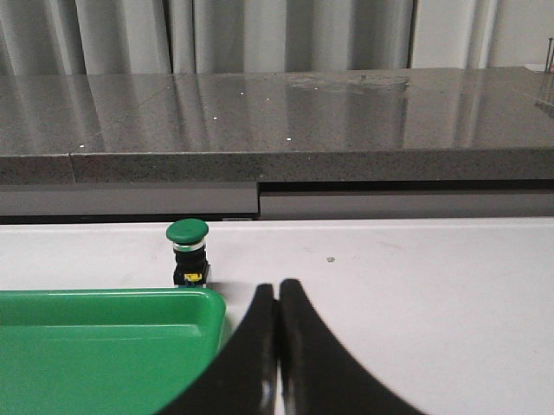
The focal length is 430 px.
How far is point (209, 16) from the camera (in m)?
1.065
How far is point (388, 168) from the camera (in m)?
0.518
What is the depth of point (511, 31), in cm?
103.5
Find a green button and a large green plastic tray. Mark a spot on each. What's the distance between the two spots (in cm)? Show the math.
Green button: at (185, 231), depth ≈ 38.7 cm
Large green plastic tray: at (99, 350), depth ≈ 36.2 cm
Gap in the image plane ≈ 11.9 cm
Depth gap = 38.7 − 36.2 = 2.5 cm
Straight-line distance = √(gap in the image plane² + depth gap²) = √(11.9² + 2.5²) = 12.2 cm
